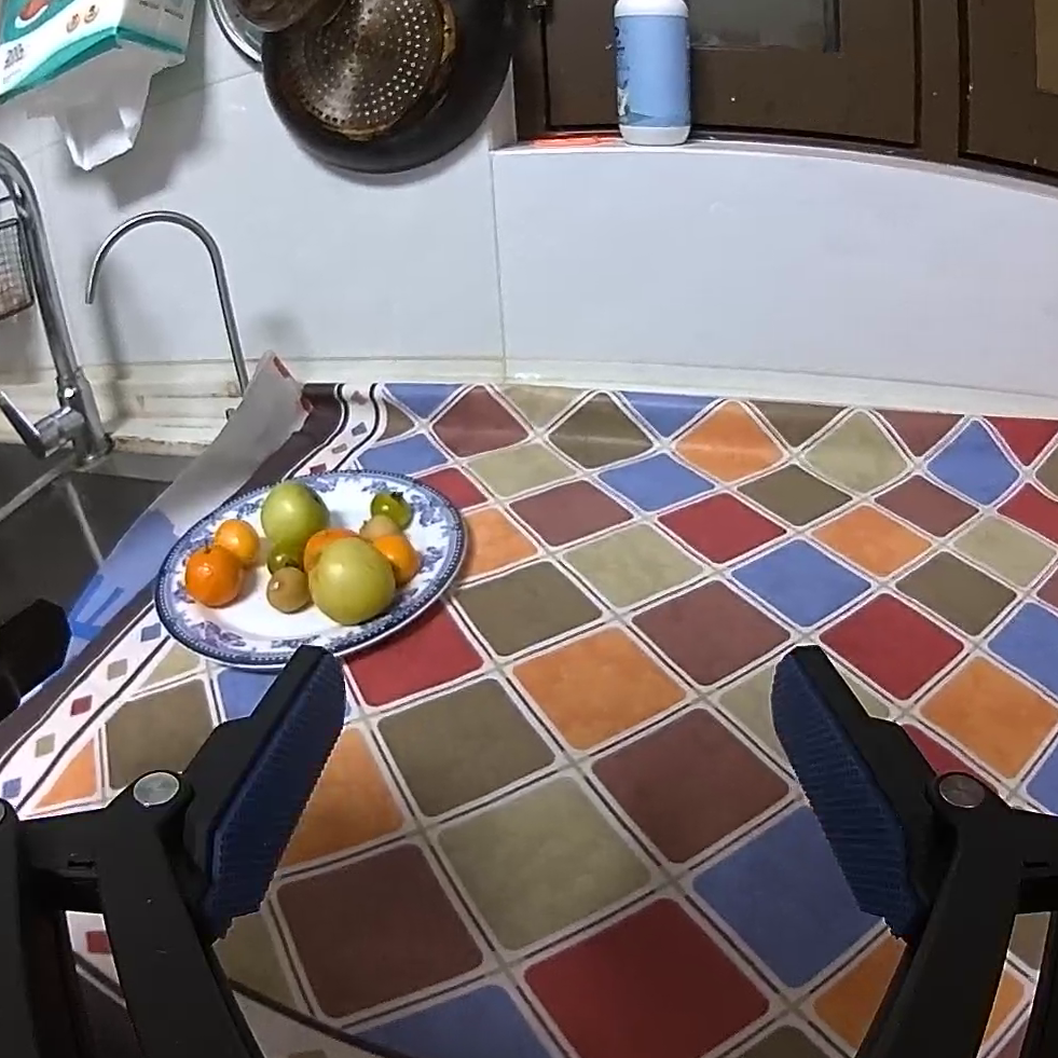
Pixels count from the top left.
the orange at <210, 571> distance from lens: 0.378 metres
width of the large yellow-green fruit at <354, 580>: 0.047 metres
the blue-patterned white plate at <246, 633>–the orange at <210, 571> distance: 0.049 metres
